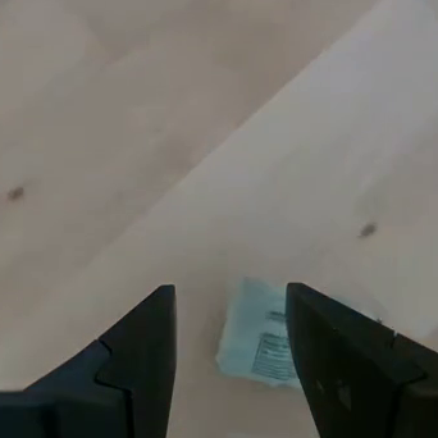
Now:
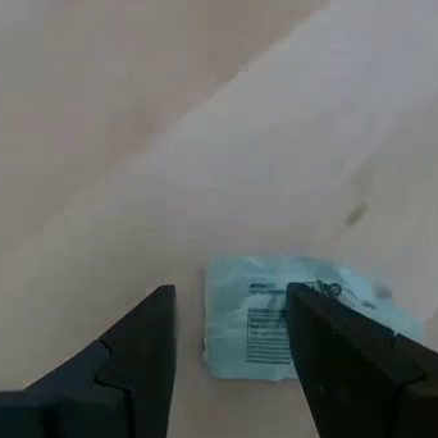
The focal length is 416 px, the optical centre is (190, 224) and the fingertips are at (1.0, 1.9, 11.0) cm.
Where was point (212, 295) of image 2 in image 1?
[233, 313]
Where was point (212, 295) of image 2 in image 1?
[233, 313]
